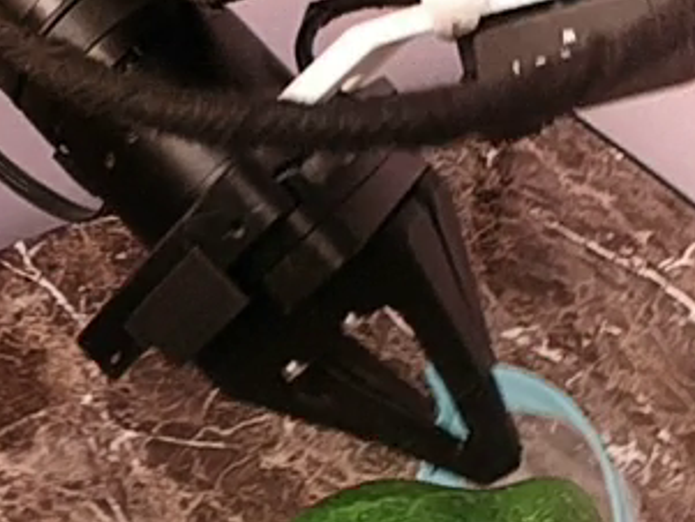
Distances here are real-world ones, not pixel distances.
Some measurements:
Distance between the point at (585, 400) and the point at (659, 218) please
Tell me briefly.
Around 22.2 centimeters, point to point.
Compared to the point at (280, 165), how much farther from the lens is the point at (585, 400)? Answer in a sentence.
I'd say 33.4 centimeters.
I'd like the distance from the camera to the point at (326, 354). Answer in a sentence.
The point at (326, 354) sits about 18.6 centimeters away.
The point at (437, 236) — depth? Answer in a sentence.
I'd say 18.4 centimeters.
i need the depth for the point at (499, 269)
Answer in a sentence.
It's roughly 57.7 centimeters from the lens.
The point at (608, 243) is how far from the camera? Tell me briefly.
60.4 centimeters or so.
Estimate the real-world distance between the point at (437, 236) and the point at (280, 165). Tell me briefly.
approx 4.9 centimeters
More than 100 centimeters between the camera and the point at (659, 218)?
No
